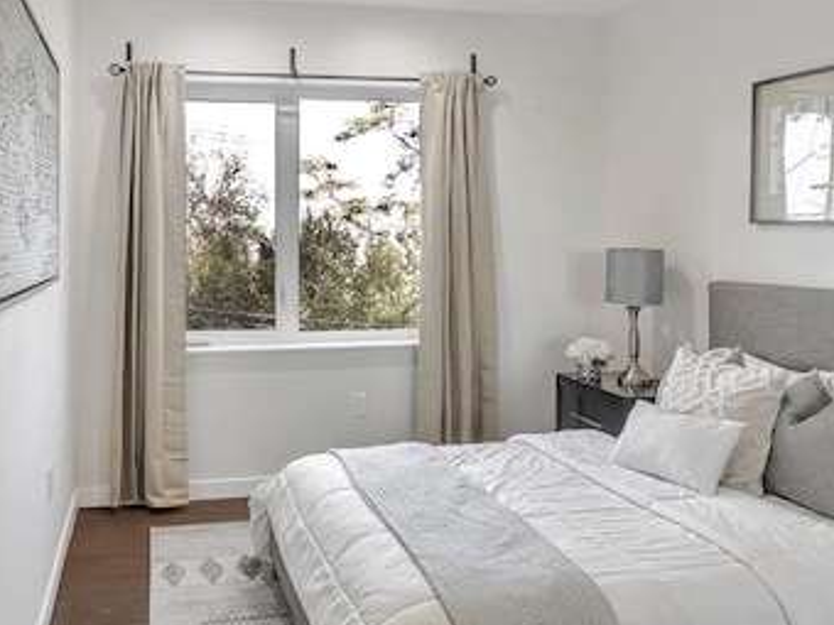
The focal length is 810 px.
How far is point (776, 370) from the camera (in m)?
3.019
